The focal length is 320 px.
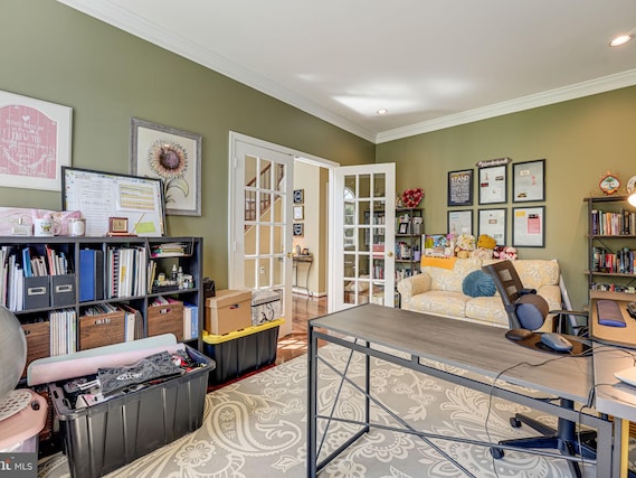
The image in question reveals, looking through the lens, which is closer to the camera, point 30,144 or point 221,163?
point 30,144

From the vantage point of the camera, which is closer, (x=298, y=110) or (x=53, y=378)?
(x=53, y=378)

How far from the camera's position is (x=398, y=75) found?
3.18m

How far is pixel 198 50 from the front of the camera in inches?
106

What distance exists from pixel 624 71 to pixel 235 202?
13.2 feet

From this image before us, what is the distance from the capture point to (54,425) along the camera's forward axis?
1695 mm

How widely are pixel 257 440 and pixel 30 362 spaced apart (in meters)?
1.31

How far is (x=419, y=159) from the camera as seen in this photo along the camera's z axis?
15.3 feet

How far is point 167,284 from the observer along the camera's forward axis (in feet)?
7.45

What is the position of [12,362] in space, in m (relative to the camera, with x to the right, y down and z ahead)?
(-1.24, 0.50, 1.28)

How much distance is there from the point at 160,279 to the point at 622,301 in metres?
3.04

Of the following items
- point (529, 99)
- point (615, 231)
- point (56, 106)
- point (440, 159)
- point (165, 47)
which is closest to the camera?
point (56, 106)

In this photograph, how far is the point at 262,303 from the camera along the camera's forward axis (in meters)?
2.78

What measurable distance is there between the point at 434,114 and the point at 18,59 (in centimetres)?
414

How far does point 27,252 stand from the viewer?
171 cm

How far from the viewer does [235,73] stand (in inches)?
118

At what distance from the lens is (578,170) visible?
3.49 m

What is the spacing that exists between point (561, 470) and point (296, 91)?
3713 mm

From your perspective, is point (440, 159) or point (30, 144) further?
point (440, 159)

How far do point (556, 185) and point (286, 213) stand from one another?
10.2ft

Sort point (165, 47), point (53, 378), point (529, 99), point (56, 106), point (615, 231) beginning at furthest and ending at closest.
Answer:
point (529, 99) → point (615, 231) → point (165, 47) → point (56, 106) → point (53, 378)

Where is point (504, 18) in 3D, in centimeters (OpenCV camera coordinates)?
(137, -161, 232)

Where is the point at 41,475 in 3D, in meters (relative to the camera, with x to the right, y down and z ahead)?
(-1.34, 1.14, 1.53)
